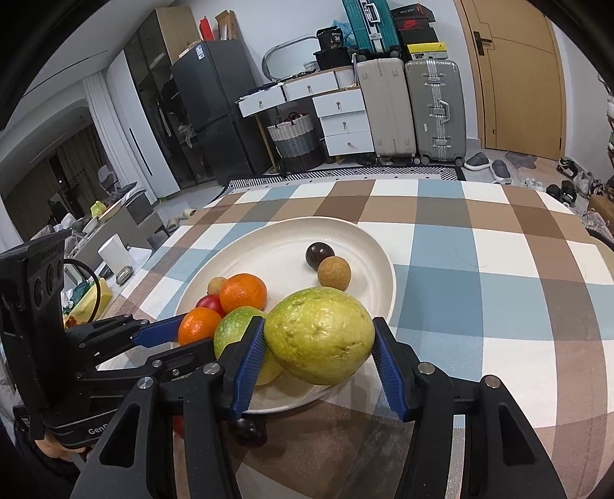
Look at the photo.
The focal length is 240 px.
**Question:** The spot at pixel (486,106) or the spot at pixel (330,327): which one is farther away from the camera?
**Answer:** The spot at pixel (486,106)

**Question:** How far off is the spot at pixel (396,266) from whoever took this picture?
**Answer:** 0.200 meters

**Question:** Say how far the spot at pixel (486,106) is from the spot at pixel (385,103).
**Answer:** 0.946 meters

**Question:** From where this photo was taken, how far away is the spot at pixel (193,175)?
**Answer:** 2.313 meters

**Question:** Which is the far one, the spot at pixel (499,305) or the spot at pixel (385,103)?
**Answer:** The spot at pixel (385,103)

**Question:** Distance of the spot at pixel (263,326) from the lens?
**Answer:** 0.111 meters

